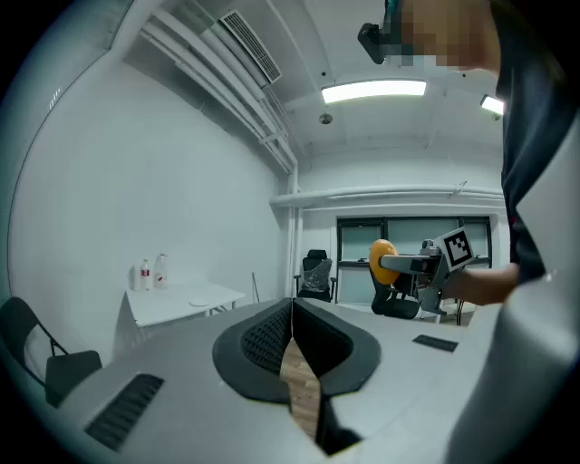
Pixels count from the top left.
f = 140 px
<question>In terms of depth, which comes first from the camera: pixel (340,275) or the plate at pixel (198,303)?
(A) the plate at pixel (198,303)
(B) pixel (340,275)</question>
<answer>A</answer>
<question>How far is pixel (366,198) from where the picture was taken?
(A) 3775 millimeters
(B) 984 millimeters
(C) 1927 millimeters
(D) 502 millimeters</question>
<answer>C</answer>
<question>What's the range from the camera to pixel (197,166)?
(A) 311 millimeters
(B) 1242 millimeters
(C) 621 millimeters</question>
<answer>B</answer>
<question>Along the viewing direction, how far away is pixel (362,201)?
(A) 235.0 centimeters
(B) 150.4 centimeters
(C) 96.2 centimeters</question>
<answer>A</answer>
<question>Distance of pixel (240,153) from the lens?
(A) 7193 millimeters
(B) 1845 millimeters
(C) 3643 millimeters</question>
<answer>B</answer>
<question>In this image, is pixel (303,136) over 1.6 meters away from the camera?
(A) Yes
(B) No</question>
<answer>A</answer>
